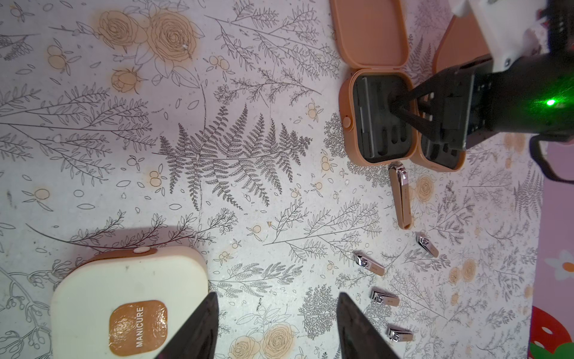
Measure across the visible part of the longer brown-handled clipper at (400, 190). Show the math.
Real size ≈ 8.9 cm
Edge pixels: (396, 162), (407, 228)
Size in pixels = √((407 − 396)² + (228 − 162)²) = 67 px
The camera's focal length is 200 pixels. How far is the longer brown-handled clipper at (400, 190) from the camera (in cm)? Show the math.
Depth = focal length × real size ÷ size in pixels = 200 × 8.9 ÷ 67 = 26.6 cm
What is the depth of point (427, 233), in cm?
30.5
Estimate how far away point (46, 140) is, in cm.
15.3
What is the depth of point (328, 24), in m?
0.233
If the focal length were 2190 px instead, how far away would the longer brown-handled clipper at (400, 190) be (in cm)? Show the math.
Depth = focal length × real size ÷ size in pixels = 2190 × 8.9 ÷ 67 = 290.9 cm
